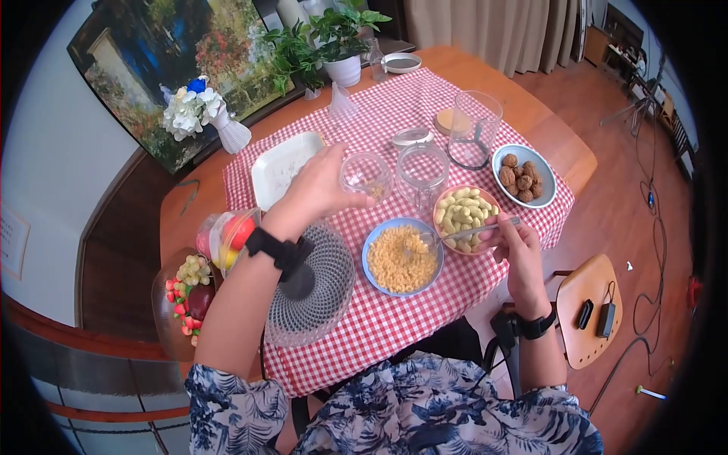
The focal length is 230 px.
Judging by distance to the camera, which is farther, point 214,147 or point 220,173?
point 214,147

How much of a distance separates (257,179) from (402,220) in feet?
1.213

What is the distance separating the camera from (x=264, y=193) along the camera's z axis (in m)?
0.534

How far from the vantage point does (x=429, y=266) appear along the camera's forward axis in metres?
0.389

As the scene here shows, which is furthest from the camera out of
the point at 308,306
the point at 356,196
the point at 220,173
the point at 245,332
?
the point at 220,173

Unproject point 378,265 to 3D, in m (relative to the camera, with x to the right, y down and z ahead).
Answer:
(0.047, 0.075, 0.407)

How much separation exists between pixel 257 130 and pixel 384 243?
63.9 centimetres

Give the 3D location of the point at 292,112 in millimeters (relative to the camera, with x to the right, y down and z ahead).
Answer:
(-209, -389, 736)

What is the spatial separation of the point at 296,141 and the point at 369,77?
0.376 m

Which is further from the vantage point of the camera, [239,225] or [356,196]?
[239,225]

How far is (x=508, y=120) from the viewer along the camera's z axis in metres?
0.556

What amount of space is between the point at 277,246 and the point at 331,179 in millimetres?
111

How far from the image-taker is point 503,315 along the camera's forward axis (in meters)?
0.275

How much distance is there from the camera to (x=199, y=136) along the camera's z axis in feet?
2.261

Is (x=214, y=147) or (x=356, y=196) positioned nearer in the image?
(x=356, y=196)

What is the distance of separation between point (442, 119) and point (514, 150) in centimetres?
21.0

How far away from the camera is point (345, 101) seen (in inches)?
25.57

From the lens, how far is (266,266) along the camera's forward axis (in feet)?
0.799

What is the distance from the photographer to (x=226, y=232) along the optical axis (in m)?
0.413

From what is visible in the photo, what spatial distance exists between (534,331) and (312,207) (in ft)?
1.182

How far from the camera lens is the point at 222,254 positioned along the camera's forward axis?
1.328ft

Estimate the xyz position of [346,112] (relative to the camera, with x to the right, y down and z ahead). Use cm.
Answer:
(-1.5, -32.8, 63.5)

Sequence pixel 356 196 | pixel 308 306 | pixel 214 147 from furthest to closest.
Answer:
1. pixel 214 147
2. pixel 308 306
3. pixel 356 196
